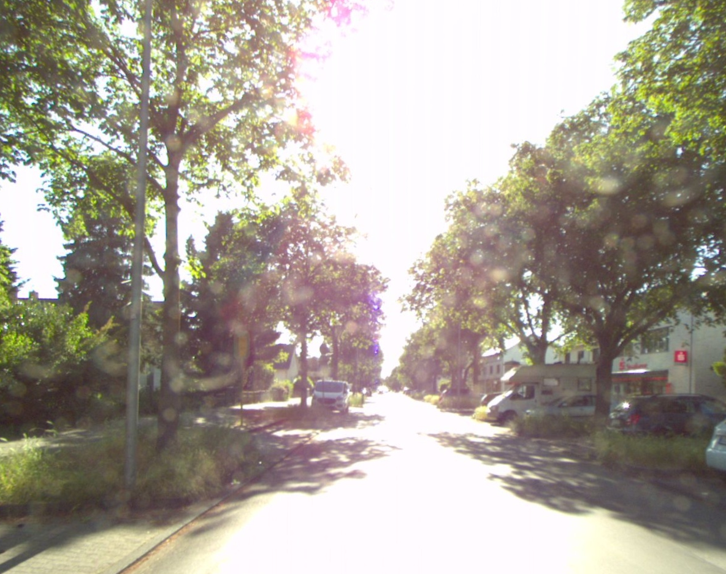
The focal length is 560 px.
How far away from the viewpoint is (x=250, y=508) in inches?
298

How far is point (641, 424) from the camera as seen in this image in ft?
44.3

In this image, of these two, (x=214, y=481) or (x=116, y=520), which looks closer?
(x=116, y=520)

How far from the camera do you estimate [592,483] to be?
9.57m

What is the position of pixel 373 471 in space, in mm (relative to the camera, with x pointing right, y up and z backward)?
(203, -3622, -10533)

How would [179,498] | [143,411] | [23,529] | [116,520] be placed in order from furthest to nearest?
[143,411] → [179,498] → [116,520] → [23,529]

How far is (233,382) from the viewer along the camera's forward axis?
3655 centimetres

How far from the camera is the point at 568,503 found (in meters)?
7.69

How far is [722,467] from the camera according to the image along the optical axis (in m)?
8.48

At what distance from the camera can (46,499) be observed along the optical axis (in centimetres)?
642

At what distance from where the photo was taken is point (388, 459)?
12.3m

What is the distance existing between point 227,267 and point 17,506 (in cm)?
2047

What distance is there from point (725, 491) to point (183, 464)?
9.07 meters

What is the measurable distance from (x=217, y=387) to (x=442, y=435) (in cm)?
1871

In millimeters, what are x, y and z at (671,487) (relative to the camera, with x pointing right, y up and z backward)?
(5515, -3553, -9301)

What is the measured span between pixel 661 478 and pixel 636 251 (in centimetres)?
518

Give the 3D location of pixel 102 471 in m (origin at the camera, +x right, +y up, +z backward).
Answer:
(-3.67, -2.60, -7.61)

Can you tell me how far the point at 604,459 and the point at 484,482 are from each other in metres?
3.70

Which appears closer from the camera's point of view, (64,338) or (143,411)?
(64,338)

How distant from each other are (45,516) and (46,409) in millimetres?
9865

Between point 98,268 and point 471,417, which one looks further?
point 98,268

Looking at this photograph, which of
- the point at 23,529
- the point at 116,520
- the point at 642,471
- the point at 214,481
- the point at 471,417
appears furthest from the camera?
the point at 471,417

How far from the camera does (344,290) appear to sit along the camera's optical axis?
1052 inches
